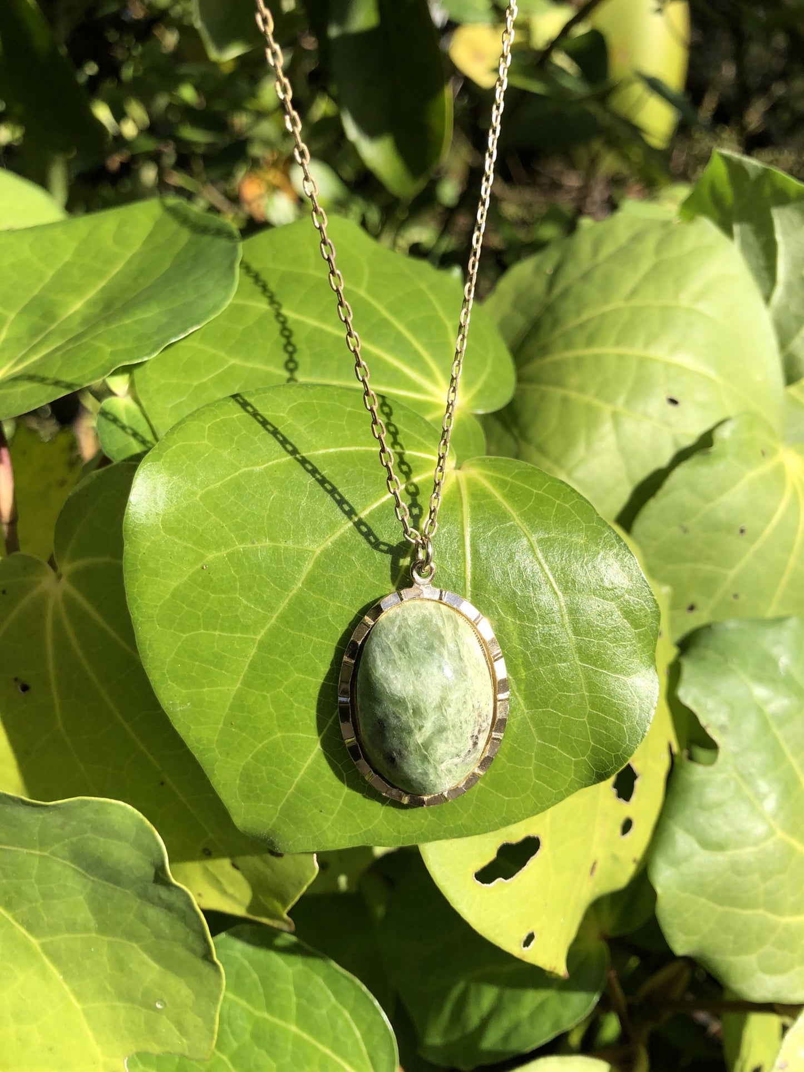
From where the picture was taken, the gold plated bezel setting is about 170 millimeters away.
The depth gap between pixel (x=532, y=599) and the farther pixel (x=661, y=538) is 41 millimeters.
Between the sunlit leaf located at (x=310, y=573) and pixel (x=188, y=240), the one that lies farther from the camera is pixel (x=188, y=240).
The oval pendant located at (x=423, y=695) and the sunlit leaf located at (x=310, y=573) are 24 millimeters apart.
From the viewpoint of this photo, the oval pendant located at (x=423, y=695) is 173 millimeters away.
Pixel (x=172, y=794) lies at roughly 179 millimeters from the camera.
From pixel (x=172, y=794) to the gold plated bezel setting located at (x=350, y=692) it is 33 millimeters.
